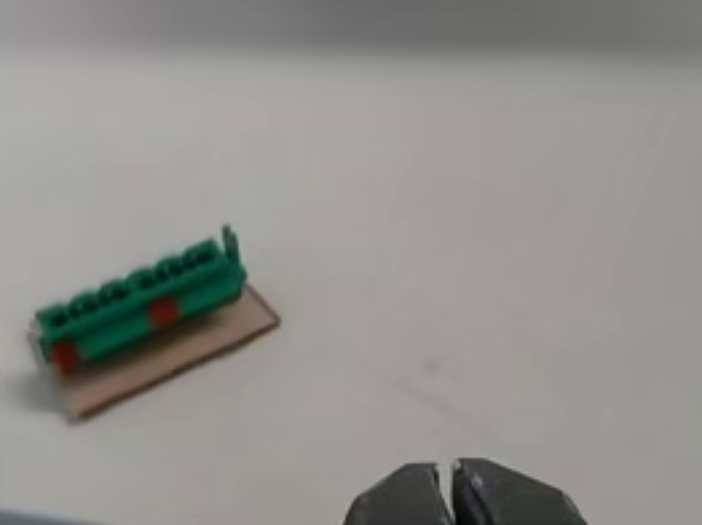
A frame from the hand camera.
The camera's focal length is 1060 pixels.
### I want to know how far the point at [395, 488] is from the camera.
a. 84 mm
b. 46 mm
a

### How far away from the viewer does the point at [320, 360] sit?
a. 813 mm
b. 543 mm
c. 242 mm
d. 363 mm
c

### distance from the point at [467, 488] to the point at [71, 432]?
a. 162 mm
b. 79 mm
a

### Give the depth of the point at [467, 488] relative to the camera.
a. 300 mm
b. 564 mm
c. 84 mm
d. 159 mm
c

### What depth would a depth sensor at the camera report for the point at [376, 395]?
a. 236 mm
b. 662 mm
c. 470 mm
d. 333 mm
a

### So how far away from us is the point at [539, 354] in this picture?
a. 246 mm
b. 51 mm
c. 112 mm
a

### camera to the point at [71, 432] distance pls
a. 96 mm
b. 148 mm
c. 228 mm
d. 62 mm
c

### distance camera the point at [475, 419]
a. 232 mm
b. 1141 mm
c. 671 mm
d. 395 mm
a

